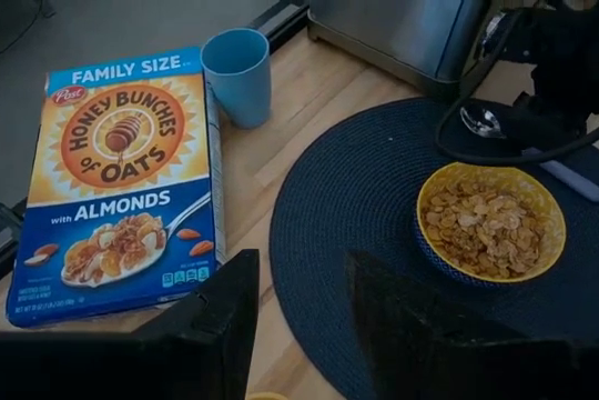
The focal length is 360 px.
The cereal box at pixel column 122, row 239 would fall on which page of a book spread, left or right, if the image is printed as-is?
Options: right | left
left
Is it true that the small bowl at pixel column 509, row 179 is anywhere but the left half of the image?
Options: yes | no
yes
